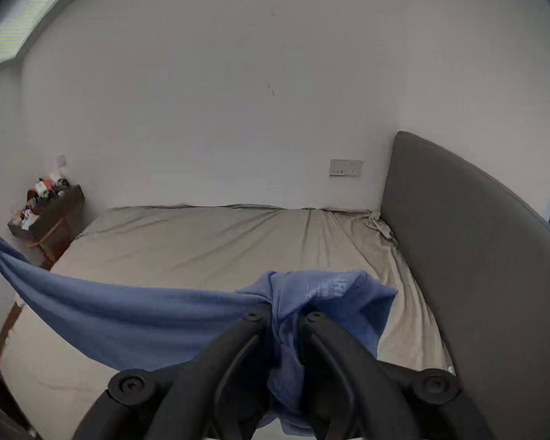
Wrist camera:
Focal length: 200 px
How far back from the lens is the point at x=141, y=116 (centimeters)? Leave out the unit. 89.9
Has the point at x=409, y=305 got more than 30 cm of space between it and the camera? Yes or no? Yes
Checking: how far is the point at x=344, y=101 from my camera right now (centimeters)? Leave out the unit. 83.1
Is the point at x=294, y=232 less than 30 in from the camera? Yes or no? No
